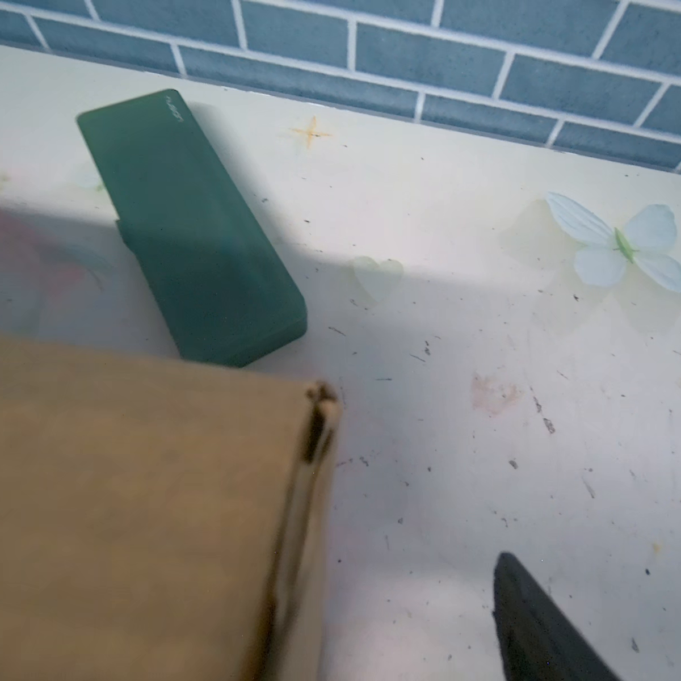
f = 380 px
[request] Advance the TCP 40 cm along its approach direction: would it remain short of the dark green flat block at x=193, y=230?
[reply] no
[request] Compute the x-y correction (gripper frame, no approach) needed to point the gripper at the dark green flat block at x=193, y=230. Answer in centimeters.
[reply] left: 10.4 cm / up: 4.8 cm
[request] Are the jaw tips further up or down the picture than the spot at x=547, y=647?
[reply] up
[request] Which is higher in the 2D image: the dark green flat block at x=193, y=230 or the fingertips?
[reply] the dark green flat block at x=193, y=230
